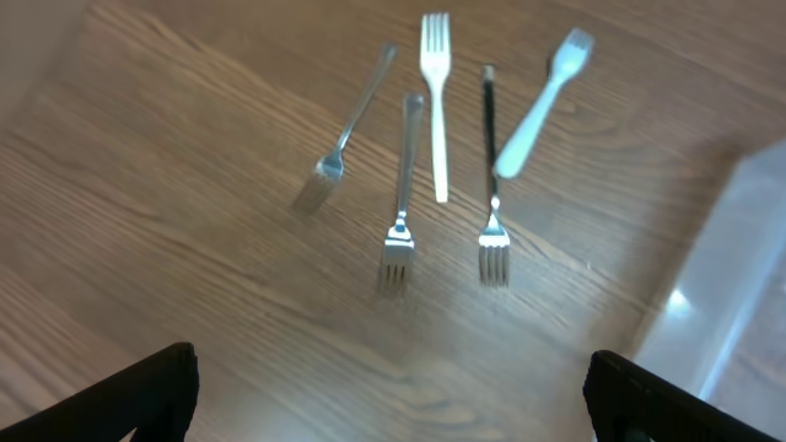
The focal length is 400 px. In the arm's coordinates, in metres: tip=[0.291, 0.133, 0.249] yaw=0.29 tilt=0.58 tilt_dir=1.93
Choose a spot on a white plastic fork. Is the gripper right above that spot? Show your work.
White plastic fork: at (574, 50)
Going straight down, the gripper lands at: (404, 297)
Error right in the image ~ 0.153 m
Error up in the image ~ 0.225 m
Image right, in the arm's axes = (cos(yaw), sin(yaw)) = (cos(0.29), sin(0.29)) = (0.958, 0.286)
Image up, in the arm's axes = (-sin(yaw), cos(yaw)) = (-0.286, 0.958)
Move = error right * image right + error up * image up = 0.153 * (0.958, 0.286) + 0.225 * (-0.286, 0.958) = (0.082, 0.259) m
Target = tip + move = (0.291, 0.133) + (0.082, 0.259) = (0.373, 0.392) m
Distance to move = sqrt(0.082**2 + 0.259**2) = 0.272 m
Lined up (within 0.02 m)? 0.272 >= 0.02, so no
